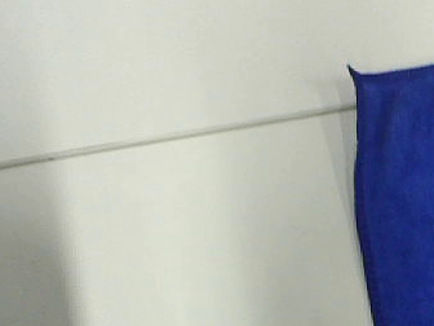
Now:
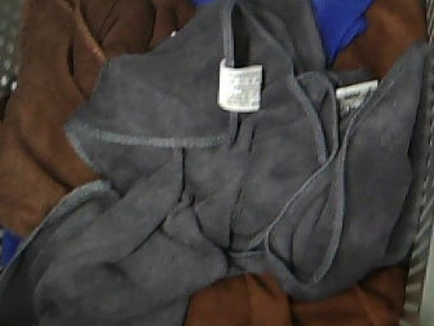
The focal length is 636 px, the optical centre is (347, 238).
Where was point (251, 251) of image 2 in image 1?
out of view
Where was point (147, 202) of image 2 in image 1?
out of view
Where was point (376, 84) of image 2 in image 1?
out of view
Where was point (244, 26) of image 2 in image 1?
out of view
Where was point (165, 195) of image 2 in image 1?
out of view
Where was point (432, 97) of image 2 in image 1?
out of view
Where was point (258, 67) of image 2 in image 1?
out of view
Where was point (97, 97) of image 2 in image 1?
out of view
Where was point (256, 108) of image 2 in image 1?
out of view
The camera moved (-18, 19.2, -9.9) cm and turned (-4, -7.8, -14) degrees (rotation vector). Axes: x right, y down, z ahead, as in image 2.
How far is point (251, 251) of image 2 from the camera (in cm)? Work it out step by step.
In image 1: out of view, so can't triangulate
Depth ≈ 38.5 cm
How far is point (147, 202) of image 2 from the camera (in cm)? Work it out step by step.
In image 1: out of view, so can't triangulate
Depth ≈ 37.5 cm
